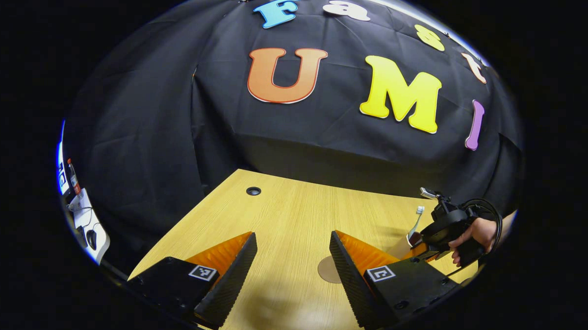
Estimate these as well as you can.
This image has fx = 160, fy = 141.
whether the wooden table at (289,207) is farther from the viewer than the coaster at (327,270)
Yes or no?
Yes.
